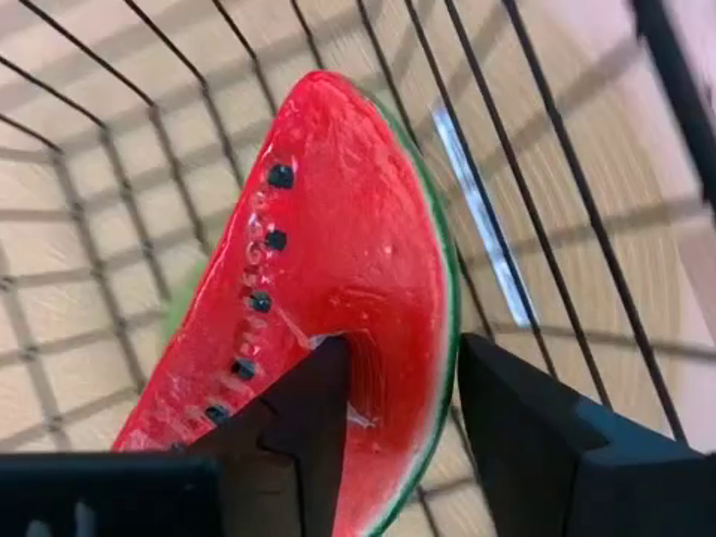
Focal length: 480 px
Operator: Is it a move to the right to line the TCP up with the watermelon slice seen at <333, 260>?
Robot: No.
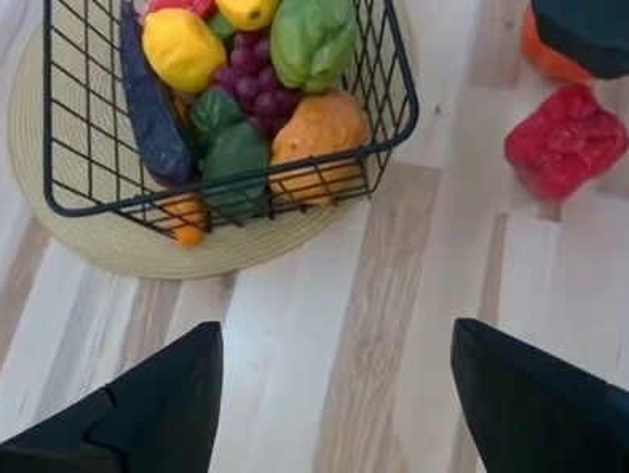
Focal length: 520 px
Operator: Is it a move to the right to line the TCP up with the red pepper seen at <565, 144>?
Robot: Yes.
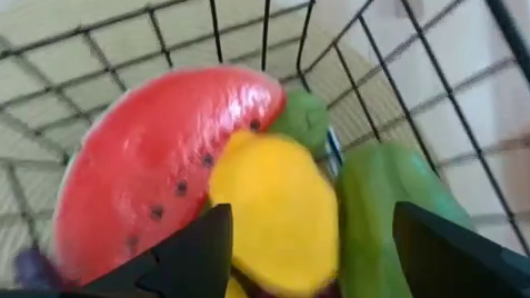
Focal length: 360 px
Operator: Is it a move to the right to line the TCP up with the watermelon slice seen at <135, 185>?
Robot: No.
